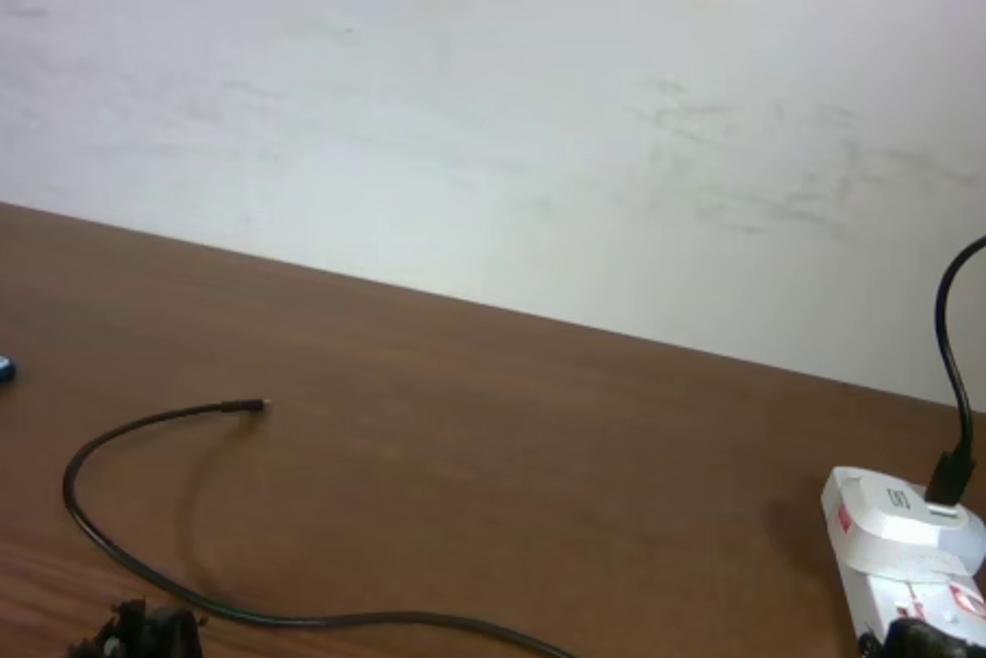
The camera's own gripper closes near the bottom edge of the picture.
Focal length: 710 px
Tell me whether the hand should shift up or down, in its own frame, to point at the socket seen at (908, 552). Move the gripper down.
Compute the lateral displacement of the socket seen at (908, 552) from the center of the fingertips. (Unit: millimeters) Roughly 174mm to the right.
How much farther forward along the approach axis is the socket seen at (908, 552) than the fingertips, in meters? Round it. 0.20m along the approach axis.
